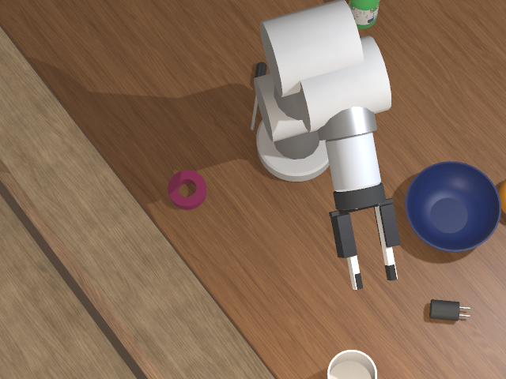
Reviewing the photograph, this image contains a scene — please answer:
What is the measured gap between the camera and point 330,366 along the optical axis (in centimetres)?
180.7

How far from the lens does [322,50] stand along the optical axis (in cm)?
150.6

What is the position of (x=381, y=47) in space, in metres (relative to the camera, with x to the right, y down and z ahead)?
(0.227, -0.250, 2.073)

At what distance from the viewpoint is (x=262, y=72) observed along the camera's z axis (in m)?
2.043

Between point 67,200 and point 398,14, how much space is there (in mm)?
1058

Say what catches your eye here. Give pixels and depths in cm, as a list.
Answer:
- plug (446,310): 188.3 cm
- bowl (453,206): 196.6 cm

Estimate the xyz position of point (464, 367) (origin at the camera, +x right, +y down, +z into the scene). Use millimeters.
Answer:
(338, 285, 1879)

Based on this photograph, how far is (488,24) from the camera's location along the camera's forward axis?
208.3cm

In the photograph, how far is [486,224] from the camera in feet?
6.346

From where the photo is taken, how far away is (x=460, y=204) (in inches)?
77.44

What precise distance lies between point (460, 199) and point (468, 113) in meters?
0.161

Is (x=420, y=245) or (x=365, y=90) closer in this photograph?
(x=365, y=90)

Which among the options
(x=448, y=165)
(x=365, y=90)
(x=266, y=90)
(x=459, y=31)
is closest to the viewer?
(x=365, y=90)

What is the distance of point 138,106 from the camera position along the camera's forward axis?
2.046 meters

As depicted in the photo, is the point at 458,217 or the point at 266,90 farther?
the point at 458,217

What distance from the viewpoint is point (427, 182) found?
1.961 metres

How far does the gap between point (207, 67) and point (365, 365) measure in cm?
59.4

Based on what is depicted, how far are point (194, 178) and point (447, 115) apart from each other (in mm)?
452
